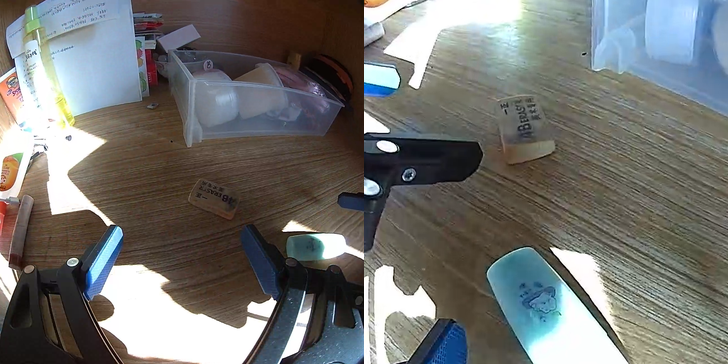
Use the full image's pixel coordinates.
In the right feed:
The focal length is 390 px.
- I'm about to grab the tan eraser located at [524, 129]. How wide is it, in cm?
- 2.4 centimetres
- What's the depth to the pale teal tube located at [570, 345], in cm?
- 11.5 centimetres
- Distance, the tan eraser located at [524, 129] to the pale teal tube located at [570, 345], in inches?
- 4.1 inches
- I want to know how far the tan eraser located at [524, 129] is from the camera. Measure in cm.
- 17.6 centimetres
